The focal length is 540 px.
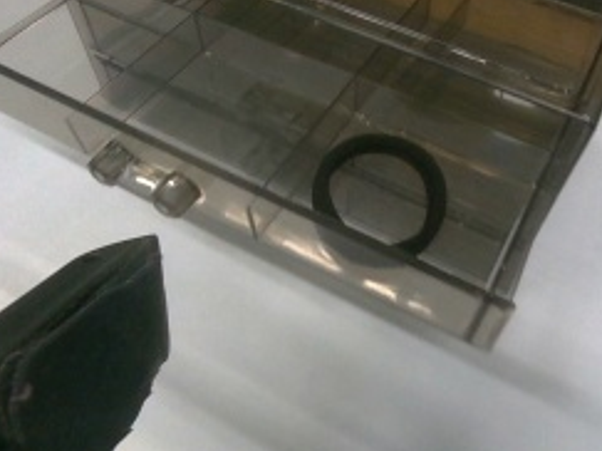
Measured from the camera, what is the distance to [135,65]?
267mm

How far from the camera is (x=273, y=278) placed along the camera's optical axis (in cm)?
24.7

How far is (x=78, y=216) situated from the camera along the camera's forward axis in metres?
0.272

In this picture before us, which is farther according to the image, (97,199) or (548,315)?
(97,199)

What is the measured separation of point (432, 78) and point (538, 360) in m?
0.127

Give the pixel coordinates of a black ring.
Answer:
(380, 194)

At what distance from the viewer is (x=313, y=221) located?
5.75 inches

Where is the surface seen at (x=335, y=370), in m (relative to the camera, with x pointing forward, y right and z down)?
(0.220, 0.015, 0.059)

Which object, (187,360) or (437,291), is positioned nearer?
(437,291)

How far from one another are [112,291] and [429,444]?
0.538 ft

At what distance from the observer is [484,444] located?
0.652 ft

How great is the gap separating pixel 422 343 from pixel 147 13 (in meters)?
0.180

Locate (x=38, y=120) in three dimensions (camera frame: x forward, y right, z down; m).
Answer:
(0.199, -0.089, -0.036)

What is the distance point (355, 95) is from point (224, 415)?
0.131 metres

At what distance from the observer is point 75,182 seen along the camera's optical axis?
28.6 centimetres

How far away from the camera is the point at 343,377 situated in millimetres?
218

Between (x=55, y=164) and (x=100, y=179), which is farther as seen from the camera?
(x=55, y=164)

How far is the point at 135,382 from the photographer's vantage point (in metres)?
0.080
